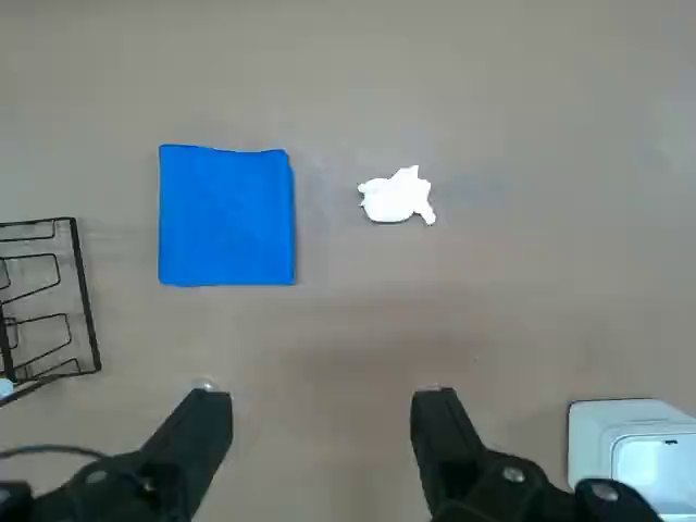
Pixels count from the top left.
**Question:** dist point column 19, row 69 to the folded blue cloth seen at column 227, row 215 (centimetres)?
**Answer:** About 34.9 cm

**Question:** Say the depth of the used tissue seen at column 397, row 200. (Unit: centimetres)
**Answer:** About 57.7 cm

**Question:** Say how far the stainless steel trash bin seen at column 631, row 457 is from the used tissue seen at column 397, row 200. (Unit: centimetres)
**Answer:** About 46.3 cm

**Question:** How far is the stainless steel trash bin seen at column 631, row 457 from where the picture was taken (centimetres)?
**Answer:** About 55.4 cm

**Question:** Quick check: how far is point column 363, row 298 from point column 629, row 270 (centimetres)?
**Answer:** About 38.4 cm

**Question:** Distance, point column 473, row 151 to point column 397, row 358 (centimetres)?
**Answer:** About 31.2 cm

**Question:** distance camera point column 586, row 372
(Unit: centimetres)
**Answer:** About 61.6 cm

